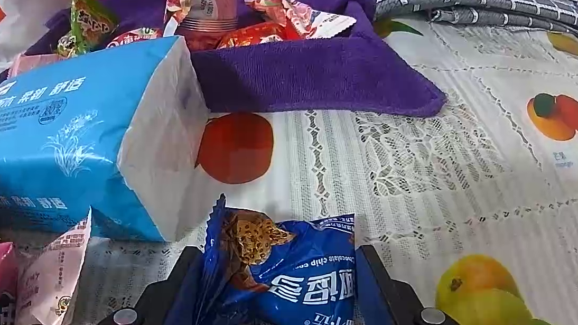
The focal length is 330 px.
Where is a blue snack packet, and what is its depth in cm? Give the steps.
Pixel: (288, 274)
Edges: (204, 264), (355, 287)
Size in pixels = √((355 − 204)² + (287 − 264)²) = 153 px
Actual size ≈ 5.2 cm
Depth = focal length × actual size ÷ size in pixels = 330 × 5.2 ÷ 153 = 11.2 cm
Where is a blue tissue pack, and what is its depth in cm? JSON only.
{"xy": [106, 129], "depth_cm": 10.6}
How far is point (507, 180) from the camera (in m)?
0.14
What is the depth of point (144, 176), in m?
0.12
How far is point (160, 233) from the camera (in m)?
0.13
